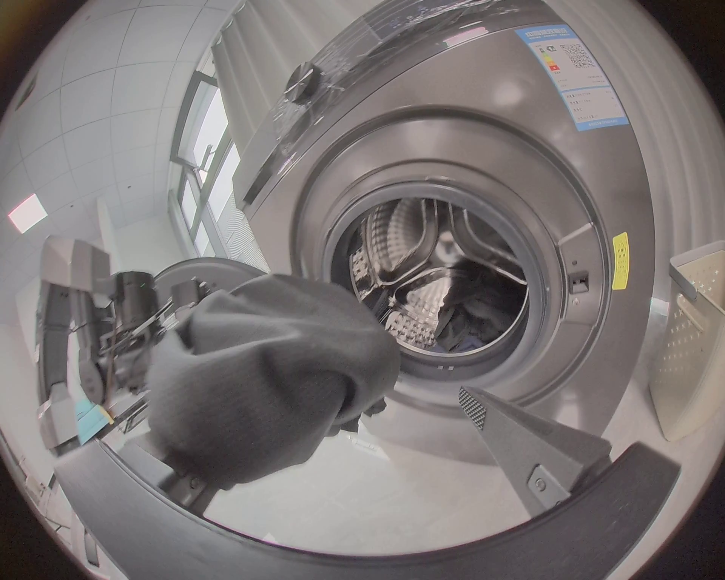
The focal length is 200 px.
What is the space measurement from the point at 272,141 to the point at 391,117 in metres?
0.195

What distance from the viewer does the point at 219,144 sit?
1.371 metres

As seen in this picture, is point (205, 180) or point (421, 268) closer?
point (421, 268)

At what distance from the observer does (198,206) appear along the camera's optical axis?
6.447 feet

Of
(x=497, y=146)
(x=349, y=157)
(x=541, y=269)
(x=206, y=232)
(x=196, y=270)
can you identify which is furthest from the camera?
(x=206, y=232)

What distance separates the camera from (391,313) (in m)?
0.625

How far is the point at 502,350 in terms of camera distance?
0.255 meters

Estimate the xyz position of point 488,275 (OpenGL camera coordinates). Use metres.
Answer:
(0.289, 0.033, -0.401)

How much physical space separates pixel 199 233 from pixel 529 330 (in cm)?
340.8

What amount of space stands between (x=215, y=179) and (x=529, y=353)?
106.09 inches

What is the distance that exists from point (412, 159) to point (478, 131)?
0.232 feet

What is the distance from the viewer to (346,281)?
344 millimetres

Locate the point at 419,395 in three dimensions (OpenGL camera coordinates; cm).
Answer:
(10.4, -19.3, -32.6)

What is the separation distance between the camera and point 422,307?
578mm

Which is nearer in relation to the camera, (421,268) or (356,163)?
(356,163)

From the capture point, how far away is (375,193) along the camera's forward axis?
0.211m

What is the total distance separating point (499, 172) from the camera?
13.9 centimetres

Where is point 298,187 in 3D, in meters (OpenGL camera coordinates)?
(-0.095, 0.152, -0.262)

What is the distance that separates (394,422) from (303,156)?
56.2 centimetres

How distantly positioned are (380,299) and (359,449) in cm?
50.3

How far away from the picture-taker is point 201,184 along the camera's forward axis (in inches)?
74.74

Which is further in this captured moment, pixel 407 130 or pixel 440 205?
pixel 440 205

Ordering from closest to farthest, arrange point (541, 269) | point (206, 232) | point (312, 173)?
point (541, 269)
point (312, 173)
point (206, 232)
